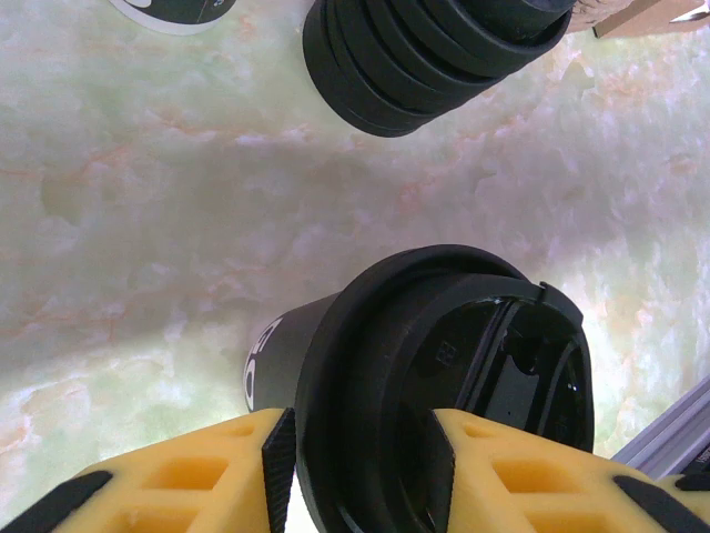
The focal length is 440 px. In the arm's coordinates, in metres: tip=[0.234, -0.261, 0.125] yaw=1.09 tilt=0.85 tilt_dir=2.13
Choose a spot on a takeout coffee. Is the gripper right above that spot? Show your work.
Takeout coffee: at (444, 379)
Going straight down, the gripper lands at: (360, 402)
Error right in the image ≈ 0.018 m
Error up in the image ≈ 0.005 m
Image right, in the arm's axes = (cos(yaw), sin(yaw)) = (cos(1.09), sin(1.09)) = (0.462, 0.887)
Image up, in the arm's axes = (-sin(yaw), cos(yaw)) = (-0.887, 0.462)
Move = error right × image right + error up × image up = 0.018 × (0.462, 0.887) + 0.005 × (-0.887, 0.462) = (0.004, 0.018) m
New position = tip + move = (0.234, -0.261) + (0.004, 0.018) = (0.238, -0.243) m
Distance to move = √(0.004² + 0.018²) = 0.018 m
Lined up (within 0.02 m)? 0.018 < 0.02, so yes
